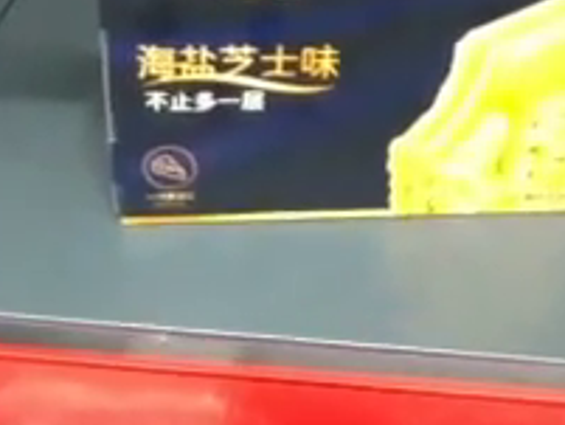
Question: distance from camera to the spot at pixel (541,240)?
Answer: about 0.312 meters

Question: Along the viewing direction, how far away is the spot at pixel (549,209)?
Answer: about 0.322 meters

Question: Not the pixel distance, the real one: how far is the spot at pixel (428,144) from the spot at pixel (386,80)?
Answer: about 0.030 meters

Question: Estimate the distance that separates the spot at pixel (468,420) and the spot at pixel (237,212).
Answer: about 0.099 meters

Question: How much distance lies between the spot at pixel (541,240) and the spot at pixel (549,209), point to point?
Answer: about 0.016 meters

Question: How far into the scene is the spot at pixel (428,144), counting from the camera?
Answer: about 0.296 meters

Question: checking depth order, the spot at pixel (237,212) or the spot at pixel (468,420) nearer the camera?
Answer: the spot at pixel (468,420)

